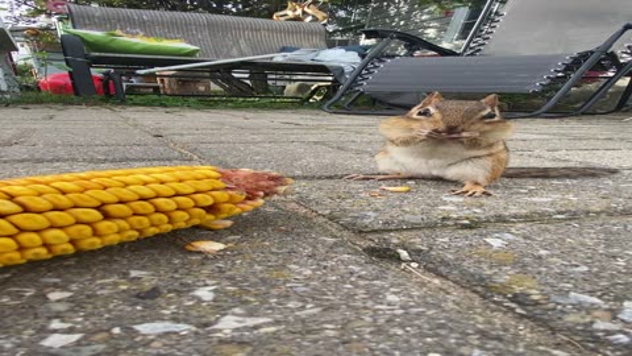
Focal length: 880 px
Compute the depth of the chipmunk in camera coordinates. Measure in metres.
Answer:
0.519
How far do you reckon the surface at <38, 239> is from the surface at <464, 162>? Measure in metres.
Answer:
0.246
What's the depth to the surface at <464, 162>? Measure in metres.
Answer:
0.521
